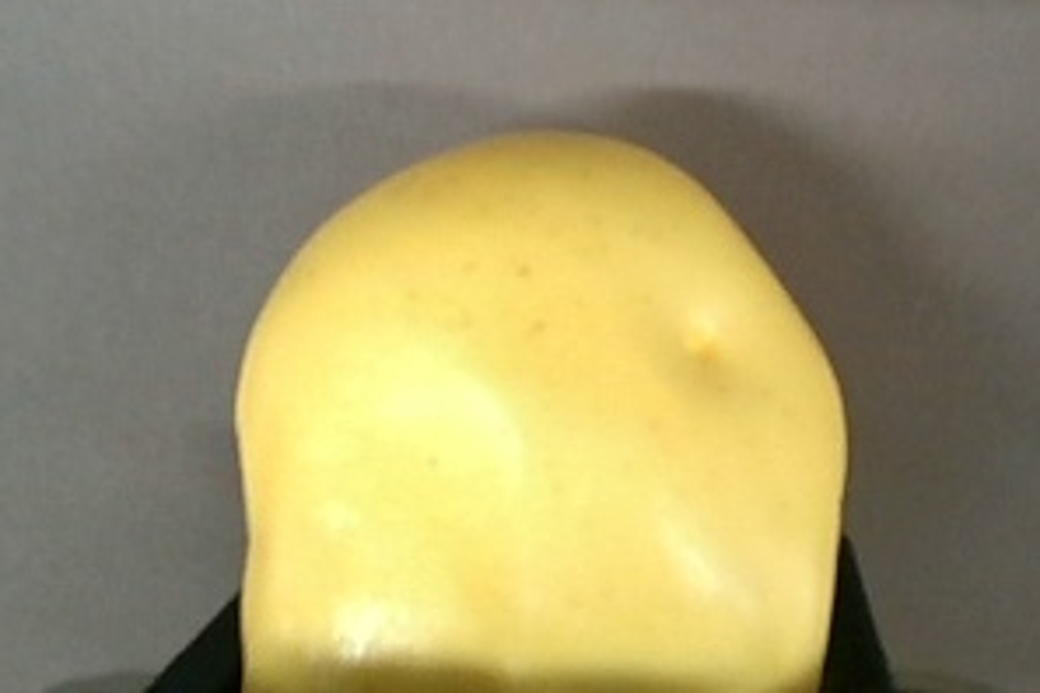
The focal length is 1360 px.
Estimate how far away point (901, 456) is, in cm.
16.0
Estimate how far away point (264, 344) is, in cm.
12.3
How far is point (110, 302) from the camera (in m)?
0.162
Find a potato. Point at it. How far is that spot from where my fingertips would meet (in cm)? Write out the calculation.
Where the fingertips would meet: pixel (559, 664), depth ~ 16.4 cm
Potato: pixel (544, 407), depth ~ 11.2 cm
Ahead = object depth - fingertip depth = 11.2 - 16.4 = -5.2 cm
Right of the fingertips ~ 0.2 cm
Down from the fingertips ~ -4.1 cm
Distance = sqrt(ahead**2 + right**2 + down**2) = sqrt((-5.2)**2 + 0.2**2 + (-4.1)**2) = 6.6 cm
